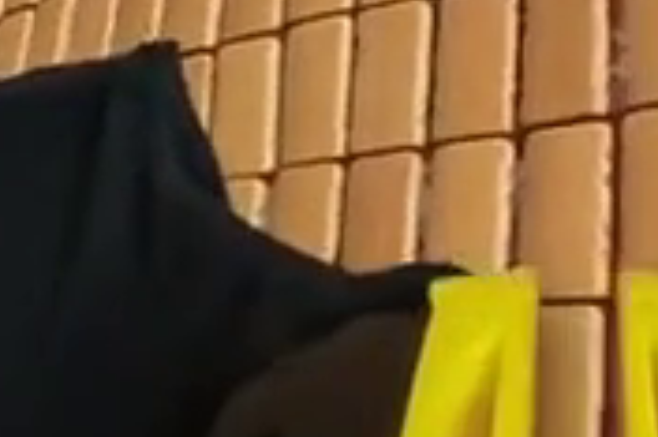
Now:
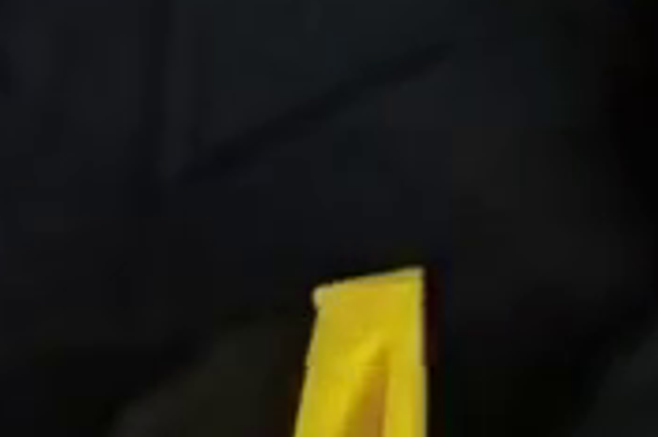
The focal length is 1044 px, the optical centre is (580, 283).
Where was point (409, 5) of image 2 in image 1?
out of view
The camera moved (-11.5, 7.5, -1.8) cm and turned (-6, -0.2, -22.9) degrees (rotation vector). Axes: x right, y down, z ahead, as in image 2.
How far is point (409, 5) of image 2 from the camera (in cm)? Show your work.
Match in image 1: out of view, so can't triangulate
Estimated depth ≈ 24.6 cm
